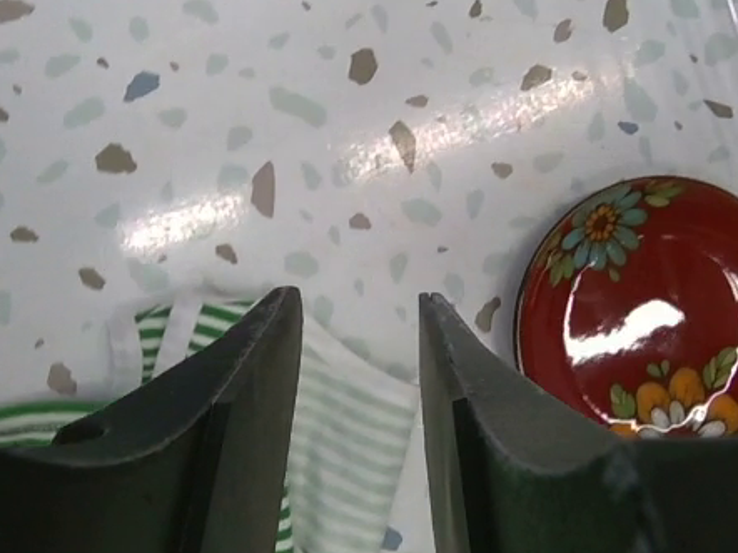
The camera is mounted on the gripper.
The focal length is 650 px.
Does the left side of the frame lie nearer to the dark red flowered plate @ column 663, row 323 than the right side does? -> No
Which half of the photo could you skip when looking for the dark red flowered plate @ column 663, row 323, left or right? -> Left
